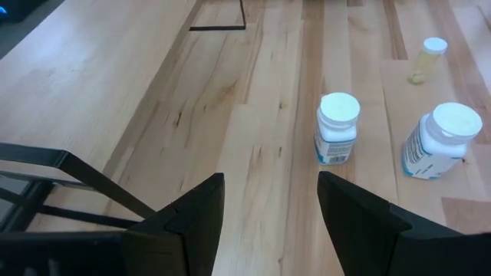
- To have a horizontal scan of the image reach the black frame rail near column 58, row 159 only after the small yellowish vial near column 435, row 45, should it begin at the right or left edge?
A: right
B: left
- A
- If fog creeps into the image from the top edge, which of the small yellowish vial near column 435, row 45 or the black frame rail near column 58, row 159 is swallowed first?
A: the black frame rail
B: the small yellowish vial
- B
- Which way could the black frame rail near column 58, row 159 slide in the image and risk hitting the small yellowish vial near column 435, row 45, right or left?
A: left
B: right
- B
